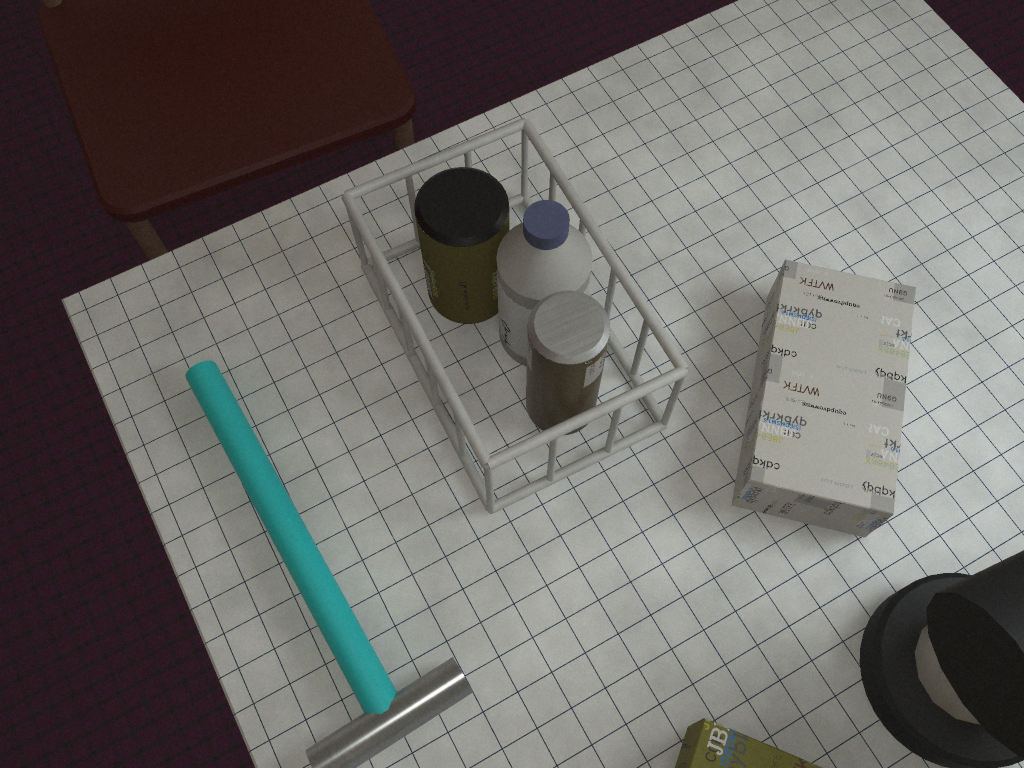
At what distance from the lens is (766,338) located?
2.380 feet

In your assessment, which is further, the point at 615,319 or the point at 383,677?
the point at 615,319

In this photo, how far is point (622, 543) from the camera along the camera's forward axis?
2.284ft

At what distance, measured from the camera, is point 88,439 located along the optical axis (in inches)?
63.13

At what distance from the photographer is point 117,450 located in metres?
1.595

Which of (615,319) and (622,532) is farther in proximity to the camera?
(615,319)

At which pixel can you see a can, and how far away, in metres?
(564, 357), 0.610 metres

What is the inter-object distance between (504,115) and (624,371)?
266 mm

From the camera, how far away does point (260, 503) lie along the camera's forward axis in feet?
2.248

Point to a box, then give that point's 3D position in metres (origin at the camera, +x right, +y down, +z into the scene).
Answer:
(827, 400), at (0.220, 0.012, 0.677)

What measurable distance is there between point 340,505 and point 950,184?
0.572 metres

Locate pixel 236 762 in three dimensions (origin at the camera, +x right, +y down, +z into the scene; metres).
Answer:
(-0.398, 0.547, 1.399)

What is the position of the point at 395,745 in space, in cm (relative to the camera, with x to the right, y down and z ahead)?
(-7.7, 23.9, 64.1)

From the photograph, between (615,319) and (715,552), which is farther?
(615,319)

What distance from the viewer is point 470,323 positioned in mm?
764

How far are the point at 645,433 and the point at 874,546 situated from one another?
181 mm

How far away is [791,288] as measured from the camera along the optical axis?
2.341ft

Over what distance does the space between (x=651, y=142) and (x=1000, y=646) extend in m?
0.507

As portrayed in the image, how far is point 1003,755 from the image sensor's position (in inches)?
23.80
